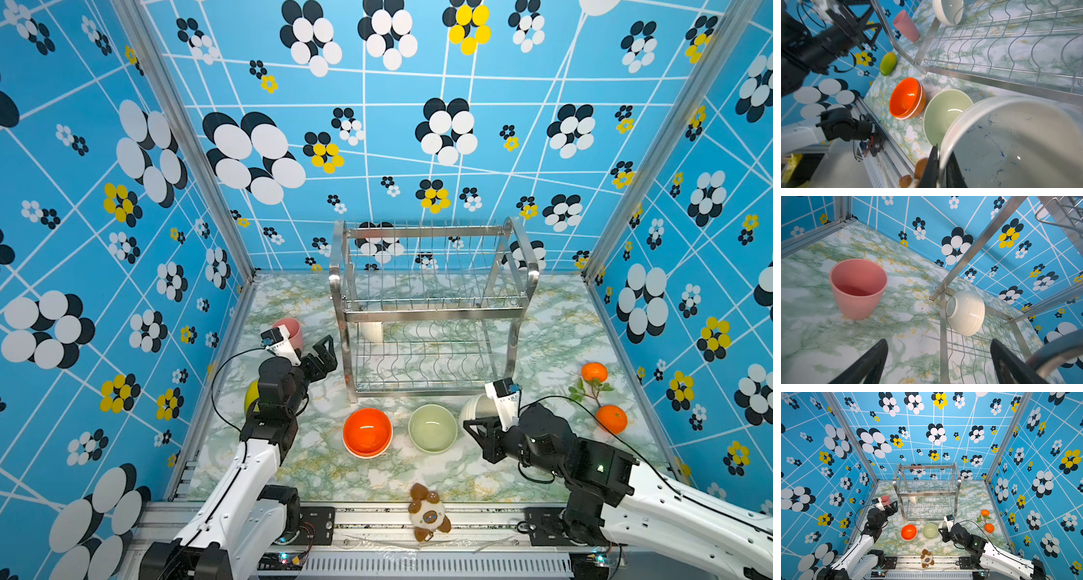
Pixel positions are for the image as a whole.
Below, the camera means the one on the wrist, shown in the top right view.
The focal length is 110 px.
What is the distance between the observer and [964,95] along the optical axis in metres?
0.206

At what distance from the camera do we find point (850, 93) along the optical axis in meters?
0.612

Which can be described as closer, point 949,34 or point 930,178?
point 930,178

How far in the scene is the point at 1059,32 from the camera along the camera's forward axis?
215mm

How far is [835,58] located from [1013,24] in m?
0.475

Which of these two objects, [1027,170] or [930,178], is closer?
[930,178]

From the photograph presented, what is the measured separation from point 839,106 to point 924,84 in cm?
56.6

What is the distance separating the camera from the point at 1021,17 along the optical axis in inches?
10.73

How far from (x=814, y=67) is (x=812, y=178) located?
598mm

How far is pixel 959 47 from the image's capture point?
0.342 meters

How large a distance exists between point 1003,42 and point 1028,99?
262 mm

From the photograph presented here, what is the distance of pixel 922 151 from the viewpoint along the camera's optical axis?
0.271 meters

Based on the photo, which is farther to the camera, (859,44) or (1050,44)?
(859,44)

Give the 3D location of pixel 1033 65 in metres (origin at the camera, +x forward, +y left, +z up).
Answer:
(0.217, -0.196, 0.051)

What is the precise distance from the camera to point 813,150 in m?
0.523

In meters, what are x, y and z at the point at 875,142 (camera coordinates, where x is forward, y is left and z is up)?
(0.366, 0.218, -0.162)

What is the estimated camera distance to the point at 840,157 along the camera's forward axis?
461 millimetres
